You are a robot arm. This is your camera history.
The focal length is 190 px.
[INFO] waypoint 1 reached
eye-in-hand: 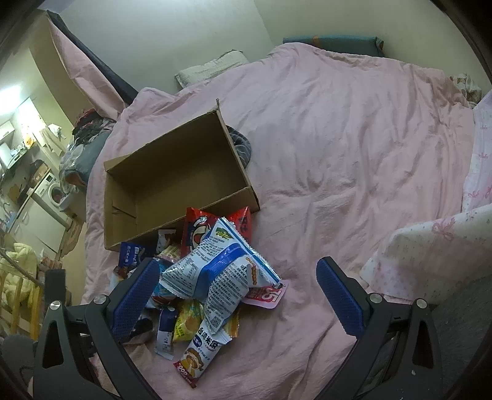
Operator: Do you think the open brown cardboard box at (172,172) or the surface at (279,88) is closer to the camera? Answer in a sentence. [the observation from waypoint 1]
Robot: Of the two, the open brown cardboard box at (172,172) and the surface at (279,88), the one nearest the camera is the open brown cardboard box at (172,172).
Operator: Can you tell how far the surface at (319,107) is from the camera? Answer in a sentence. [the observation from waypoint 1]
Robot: Measured from the camera, the surface at (319,107) is 0.439 meters away.
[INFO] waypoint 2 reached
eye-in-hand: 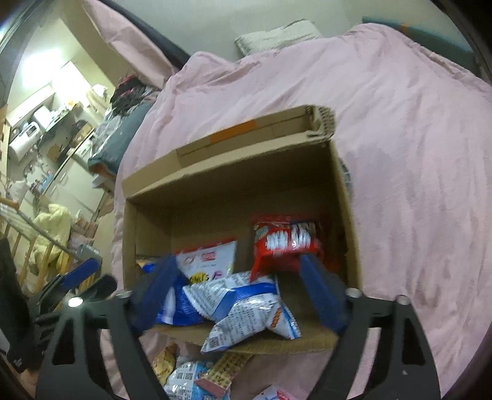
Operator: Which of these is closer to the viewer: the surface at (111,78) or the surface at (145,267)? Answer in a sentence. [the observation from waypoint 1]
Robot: Looking at the surface at (111,78) and the surface at (145,267), the camera sits closer to the surface at (145,267).
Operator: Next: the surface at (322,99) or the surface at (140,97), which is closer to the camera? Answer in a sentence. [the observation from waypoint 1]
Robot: Of the surface at (322,99) and the surface at (140,97), the one in front from the camera's view is the surface at (322,99).
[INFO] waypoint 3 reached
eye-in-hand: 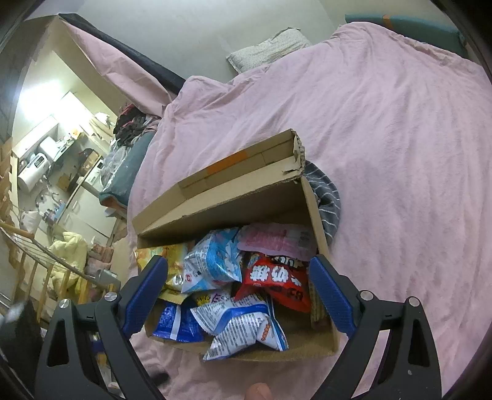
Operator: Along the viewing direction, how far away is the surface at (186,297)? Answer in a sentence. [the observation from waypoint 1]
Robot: From the lens, the surface at (186,297) is about 0.189 meters away.
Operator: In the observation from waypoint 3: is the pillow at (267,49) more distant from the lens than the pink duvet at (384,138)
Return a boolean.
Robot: True
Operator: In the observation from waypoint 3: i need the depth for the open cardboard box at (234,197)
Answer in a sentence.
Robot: The depth of the open cardboard box at (234,197) is 0.210 meters.
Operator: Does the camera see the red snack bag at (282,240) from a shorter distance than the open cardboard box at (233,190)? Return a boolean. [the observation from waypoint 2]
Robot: True
